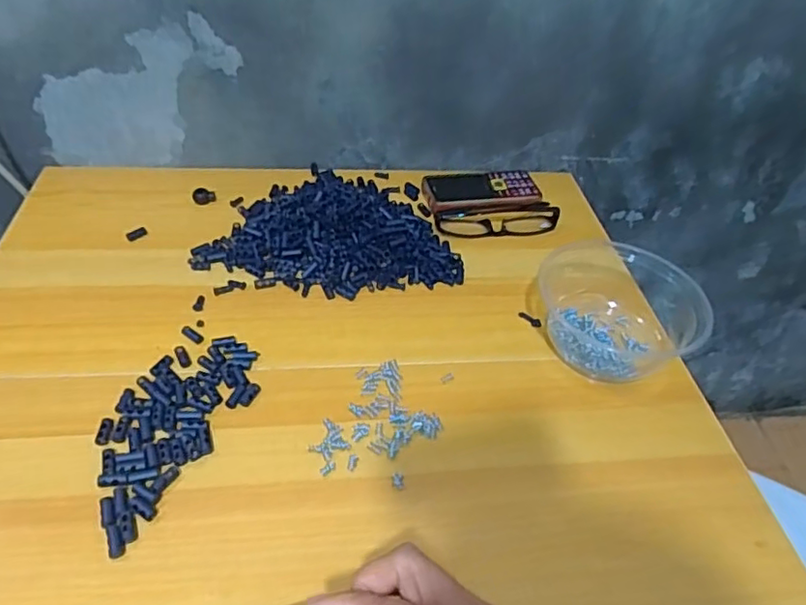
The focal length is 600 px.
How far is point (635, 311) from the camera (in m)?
0.491
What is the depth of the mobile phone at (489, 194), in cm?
66.3
